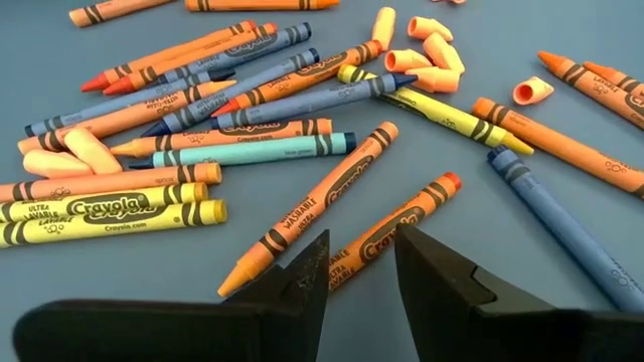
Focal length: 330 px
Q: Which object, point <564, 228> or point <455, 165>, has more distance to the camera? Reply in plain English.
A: That's point <455, 165>.
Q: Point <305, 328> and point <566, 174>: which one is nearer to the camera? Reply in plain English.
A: Point <305, 328> is nearer.
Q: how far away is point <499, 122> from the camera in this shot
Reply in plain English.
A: Depth: 5.5 inches.
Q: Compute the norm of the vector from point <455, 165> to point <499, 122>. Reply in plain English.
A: Best guess: 1.2 inches.
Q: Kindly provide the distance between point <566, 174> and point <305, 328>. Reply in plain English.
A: Best guess: 5.0 inches.
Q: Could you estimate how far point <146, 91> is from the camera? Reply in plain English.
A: Roughly 5.9 inches.
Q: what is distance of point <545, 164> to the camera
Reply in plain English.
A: The camera is 5.3 inches from point <545, 164>.
